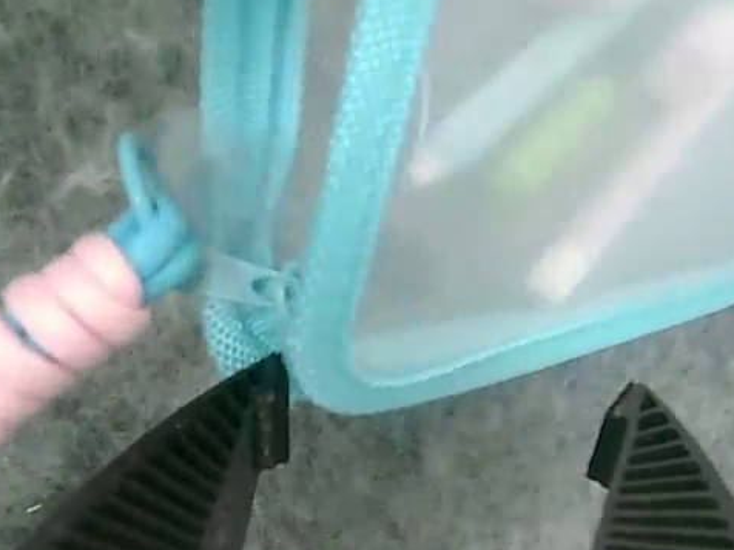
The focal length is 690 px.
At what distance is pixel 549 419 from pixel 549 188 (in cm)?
6.7

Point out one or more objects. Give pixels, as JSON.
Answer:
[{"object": "zipper slider", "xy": [241, 279]}]

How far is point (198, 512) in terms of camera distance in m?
0.092

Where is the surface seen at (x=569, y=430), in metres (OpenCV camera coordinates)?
(0.059, 0.046, 0.206)

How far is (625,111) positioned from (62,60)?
16.4 centimetres

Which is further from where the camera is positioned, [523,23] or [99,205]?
[523,23]

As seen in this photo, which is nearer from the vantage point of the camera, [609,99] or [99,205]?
[99,205]

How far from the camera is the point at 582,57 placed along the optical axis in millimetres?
211

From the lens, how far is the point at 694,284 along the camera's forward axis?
236 mm

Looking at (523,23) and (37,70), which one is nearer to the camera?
(37,70)

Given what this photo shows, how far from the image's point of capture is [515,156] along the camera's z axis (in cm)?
20.1

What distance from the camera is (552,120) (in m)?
0.207

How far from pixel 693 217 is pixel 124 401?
18.8cm

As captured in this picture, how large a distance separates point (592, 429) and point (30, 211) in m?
0.164

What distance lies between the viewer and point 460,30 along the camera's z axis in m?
0.190

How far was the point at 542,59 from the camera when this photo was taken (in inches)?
8.04

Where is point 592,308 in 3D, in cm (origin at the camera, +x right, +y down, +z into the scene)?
(6.7, 1.0, 21.0)

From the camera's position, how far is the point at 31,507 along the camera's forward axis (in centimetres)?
14.7
